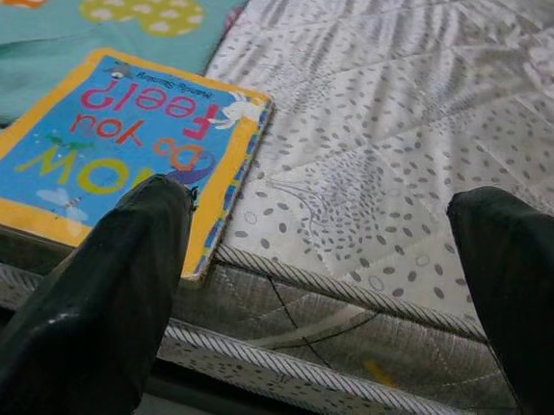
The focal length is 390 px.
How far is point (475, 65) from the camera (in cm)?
45.8
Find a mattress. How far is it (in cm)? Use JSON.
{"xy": [417, 146], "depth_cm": 35.2}
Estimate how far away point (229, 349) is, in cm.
28.2
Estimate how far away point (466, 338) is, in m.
0.25
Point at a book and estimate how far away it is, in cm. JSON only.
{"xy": [118, 150], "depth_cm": 28.4}
